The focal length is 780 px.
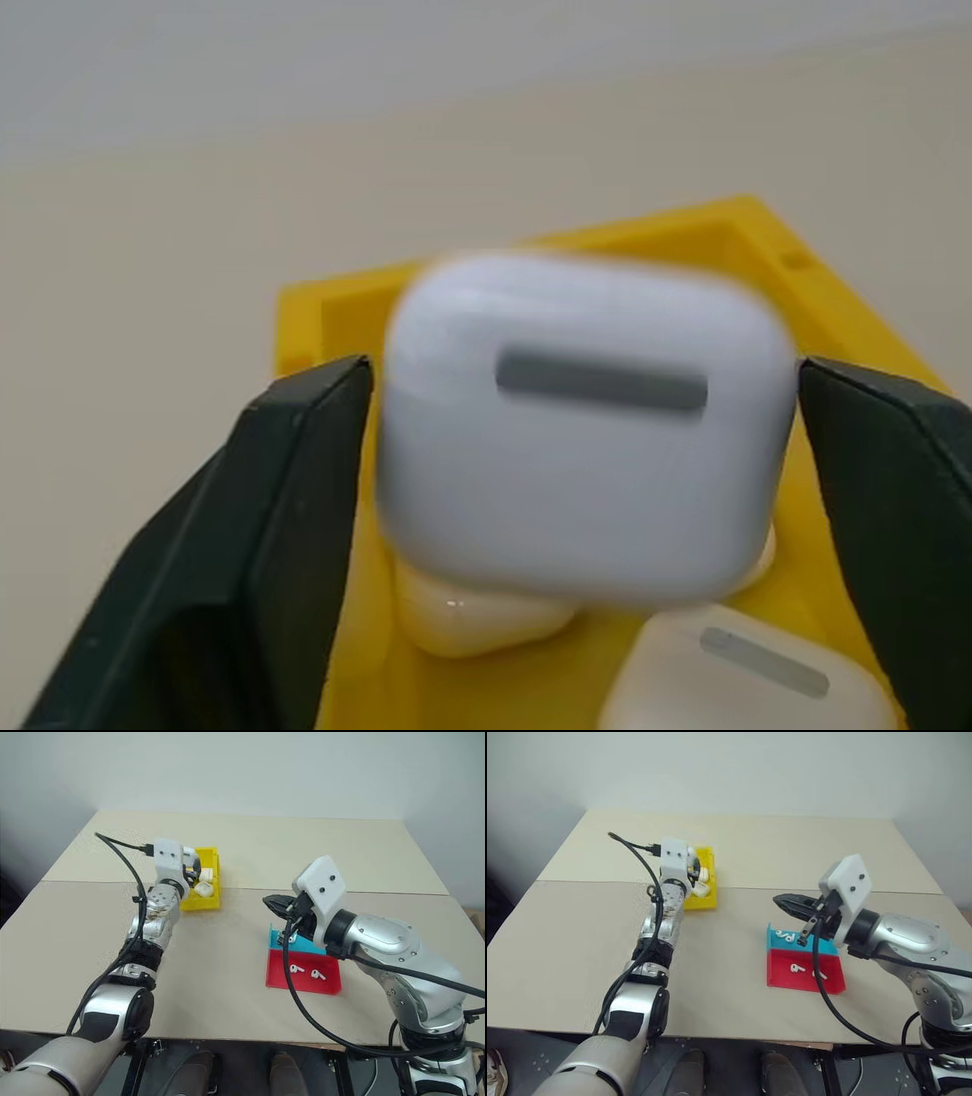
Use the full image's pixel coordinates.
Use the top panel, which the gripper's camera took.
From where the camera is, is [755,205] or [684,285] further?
[755,205]

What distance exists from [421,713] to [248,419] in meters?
0.112

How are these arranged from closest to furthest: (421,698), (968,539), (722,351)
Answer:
(968,539)
(722,351)
(421,698)

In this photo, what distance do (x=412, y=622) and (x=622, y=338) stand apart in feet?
0.328

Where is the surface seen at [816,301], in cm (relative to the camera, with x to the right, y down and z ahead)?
(7.2, -1.4, 16.5)

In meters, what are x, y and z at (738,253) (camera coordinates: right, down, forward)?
(0.063, -0.028, 0.192)

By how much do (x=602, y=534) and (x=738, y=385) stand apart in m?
0.023

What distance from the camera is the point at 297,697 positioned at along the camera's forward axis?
69 millimetres

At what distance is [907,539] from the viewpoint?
0.072m

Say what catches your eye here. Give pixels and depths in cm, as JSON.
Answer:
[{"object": "glossy white rounded case", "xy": [586, 428], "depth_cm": 8.9}, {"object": "yellow bin", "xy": [337, 317], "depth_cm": 17.6}]

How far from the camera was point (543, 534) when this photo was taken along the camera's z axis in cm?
9.1

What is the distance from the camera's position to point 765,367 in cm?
8.7

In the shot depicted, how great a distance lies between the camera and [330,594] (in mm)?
79

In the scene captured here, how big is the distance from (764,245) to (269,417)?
0.469 ft

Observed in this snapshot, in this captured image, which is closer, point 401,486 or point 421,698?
point 401,486

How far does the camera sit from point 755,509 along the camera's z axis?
0.090 meters

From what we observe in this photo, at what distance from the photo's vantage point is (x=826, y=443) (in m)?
0.088

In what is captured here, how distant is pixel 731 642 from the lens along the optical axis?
0.146 meters
